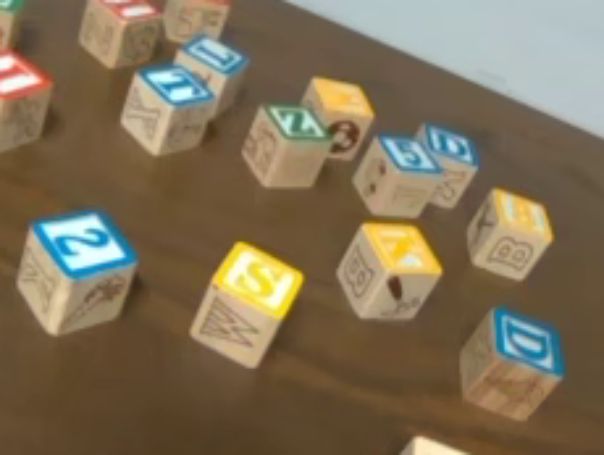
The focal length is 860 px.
[request] In image pixel coordinates, with x growing rightward, does the yellow-faced cube at (256, 285) have a larger x value than the pale-sided cube at (80, 259)?
[reply] Yes.
[request] The gripper is over the pale-sided cube at (80, 259) and must go to the yellow-faced cube at (256, 285). Which way across the image should it move, left or right?
[reply] Right.
